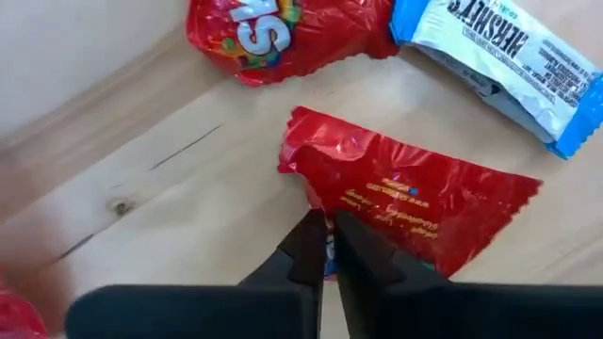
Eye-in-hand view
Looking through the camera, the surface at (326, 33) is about 3.6 inches away.
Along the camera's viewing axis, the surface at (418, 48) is 4.3 inches out.
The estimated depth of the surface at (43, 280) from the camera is 4.4 inches.
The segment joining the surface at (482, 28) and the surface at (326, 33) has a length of 2.1 inches.
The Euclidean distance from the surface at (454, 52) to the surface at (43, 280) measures 6.6 inches.
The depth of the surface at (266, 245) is 4.8 inches.
